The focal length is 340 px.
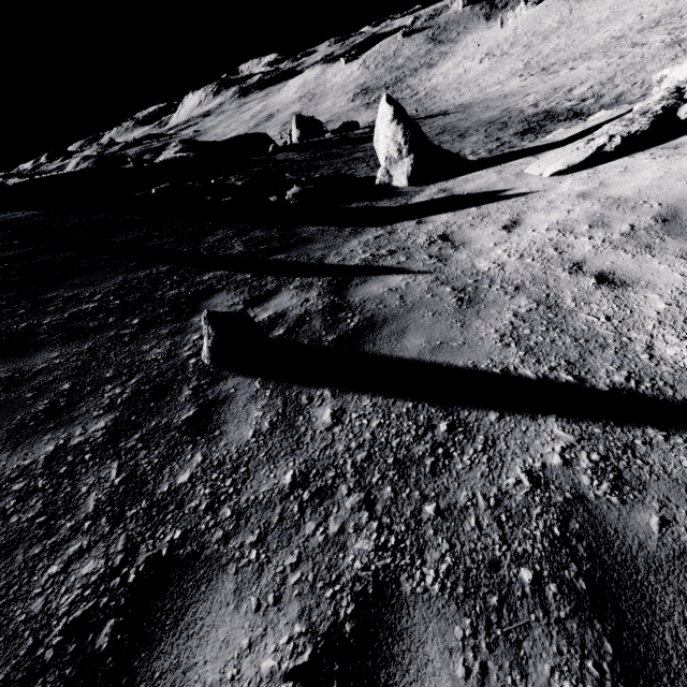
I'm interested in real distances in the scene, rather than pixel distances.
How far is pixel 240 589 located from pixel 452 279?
3.92m

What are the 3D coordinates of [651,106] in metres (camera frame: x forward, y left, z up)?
(6.67, -5.97, 4.60)

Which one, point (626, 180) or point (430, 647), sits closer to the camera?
point (430, 647)

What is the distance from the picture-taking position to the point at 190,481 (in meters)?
2.31

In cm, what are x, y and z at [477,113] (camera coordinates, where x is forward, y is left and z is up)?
(2817, -1096, 1888)

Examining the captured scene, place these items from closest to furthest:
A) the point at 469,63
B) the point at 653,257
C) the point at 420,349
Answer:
1. the point at 420,349
2. the point at 653,257
3. the point at 469,63

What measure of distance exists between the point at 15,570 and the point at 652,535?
3.33 metres

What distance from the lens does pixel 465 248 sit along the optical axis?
530 cm

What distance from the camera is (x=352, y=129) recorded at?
119 ft

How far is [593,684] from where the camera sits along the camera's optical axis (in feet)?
4.20

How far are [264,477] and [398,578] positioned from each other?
3.35 feet

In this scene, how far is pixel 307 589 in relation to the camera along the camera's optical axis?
167 centimetres

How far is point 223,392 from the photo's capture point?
3.09m

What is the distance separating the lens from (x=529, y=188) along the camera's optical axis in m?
6.90

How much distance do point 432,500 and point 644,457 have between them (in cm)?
127

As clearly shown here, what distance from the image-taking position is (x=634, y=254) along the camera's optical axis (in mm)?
3723

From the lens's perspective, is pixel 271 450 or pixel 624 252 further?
pixel 624 252

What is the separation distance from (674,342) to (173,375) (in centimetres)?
440

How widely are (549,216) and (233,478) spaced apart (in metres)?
5.65

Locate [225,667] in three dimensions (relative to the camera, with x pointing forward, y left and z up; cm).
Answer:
(147, 50, -138)

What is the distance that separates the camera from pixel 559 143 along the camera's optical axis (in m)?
10.6

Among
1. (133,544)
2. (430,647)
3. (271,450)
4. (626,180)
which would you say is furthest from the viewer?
(626,180)

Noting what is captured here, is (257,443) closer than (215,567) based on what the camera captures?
No
